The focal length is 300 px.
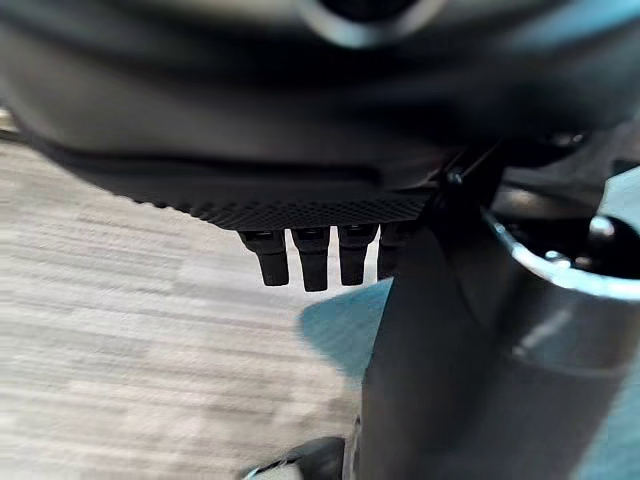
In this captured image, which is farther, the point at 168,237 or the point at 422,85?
the point at 168,237

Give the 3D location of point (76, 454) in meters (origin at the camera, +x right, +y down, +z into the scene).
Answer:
(-0.422, 0.331, 0.488)

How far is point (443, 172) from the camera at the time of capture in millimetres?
65

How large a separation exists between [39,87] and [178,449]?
630 mm

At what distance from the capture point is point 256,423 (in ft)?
1.822

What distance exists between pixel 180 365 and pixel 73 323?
0.229m

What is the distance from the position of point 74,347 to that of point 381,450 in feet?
2.335

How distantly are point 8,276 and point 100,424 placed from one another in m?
0.389

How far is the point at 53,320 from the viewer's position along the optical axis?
0.591m

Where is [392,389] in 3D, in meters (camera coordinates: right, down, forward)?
(0.016, 0.037, 0.082)

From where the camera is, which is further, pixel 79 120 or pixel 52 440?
pixel 52 440

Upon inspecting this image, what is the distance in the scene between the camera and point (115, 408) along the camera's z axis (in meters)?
0.534

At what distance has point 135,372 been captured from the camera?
570 mm

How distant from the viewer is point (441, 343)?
65 millimetres

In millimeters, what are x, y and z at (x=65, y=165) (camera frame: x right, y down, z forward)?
(-55, -18, 61)

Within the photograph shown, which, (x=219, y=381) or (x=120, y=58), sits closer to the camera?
(x=120, y=58)

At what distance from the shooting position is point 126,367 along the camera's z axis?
0.571m

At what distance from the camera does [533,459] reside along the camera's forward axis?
6.2 cm

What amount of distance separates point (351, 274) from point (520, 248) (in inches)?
4.67

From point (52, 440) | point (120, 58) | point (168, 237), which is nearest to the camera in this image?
point (120, 58)

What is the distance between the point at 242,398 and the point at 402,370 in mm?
588

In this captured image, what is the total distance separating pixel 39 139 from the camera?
2.25 inches

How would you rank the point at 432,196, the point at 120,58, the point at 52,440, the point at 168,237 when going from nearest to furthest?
the point at 120,58 → the point at 432,196 → the point at 52,440 → the point at 168,237
